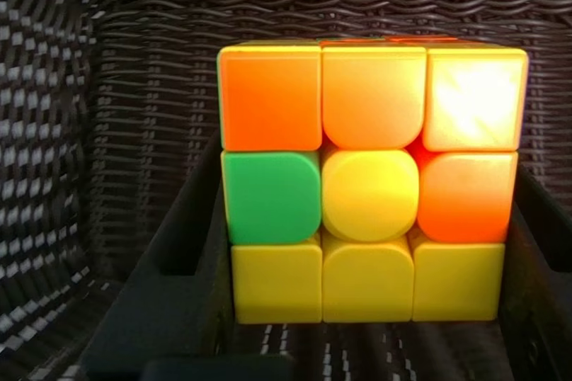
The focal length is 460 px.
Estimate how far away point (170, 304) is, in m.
0.076
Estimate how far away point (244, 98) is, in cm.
8.8
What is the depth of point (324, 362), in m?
0.150
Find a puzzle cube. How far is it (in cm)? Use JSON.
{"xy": [368, 177], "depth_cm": 9.3}
